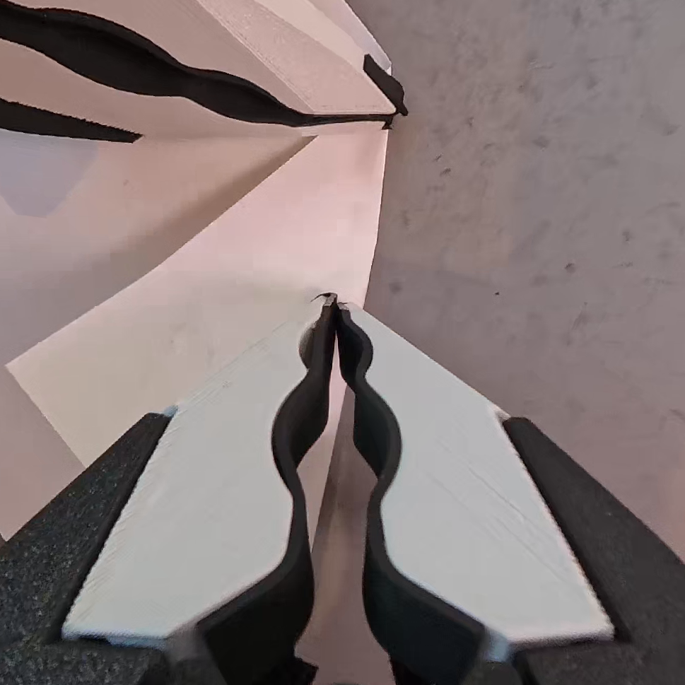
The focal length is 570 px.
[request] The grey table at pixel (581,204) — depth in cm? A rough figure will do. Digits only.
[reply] 14
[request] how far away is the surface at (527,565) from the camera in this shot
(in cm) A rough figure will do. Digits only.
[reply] 7
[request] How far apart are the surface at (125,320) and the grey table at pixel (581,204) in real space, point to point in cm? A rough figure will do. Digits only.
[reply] 13
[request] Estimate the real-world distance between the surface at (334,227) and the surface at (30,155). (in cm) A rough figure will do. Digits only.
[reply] 11
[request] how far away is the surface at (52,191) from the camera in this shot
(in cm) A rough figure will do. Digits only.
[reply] 19
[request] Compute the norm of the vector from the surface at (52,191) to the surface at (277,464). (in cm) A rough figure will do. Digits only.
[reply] 15
